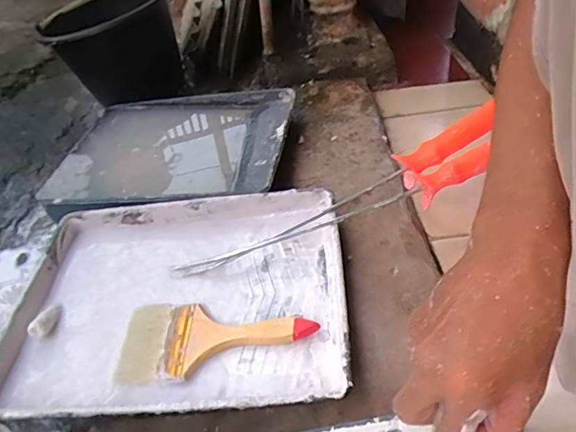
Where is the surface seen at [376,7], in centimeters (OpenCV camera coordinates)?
(20.9, -49.1, 114.5)

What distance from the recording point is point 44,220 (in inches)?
31.45

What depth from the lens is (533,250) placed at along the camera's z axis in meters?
0.27

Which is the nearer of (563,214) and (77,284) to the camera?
(563,214)

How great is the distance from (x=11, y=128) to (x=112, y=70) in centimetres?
23.5

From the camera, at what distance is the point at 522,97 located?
0.33 metres

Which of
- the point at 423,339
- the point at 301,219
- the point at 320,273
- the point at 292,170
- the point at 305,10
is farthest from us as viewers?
the point at 305,10

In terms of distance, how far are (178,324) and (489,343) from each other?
0.34m

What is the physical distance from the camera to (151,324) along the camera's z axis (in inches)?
20.17

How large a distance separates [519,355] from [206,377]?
0.30 m

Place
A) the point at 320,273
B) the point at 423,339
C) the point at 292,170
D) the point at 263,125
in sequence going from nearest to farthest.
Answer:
the point at 423,339
the point at 320,273
the point at 292,170
the point at 263,125

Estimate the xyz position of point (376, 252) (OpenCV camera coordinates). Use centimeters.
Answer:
(10.4, 4.3, 57.1)

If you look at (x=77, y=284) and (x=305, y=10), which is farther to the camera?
(x=305, y=10)

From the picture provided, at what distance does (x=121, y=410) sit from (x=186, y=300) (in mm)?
155

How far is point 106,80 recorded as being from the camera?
103.3cm

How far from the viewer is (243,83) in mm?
982

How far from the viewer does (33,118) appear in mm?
1043

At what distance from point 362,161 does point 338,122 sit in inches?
4.64

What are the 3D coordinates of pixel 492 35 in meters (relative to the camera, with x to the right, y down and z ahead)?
(0.358, -0.315, 0.851)

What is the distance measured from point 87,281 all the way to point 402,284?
1.191ft

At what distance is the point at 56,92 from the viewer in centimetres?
114.6

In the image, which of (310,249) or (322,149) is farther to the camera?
(322,149)

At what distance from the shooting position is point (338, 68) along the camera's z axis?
2.997ft
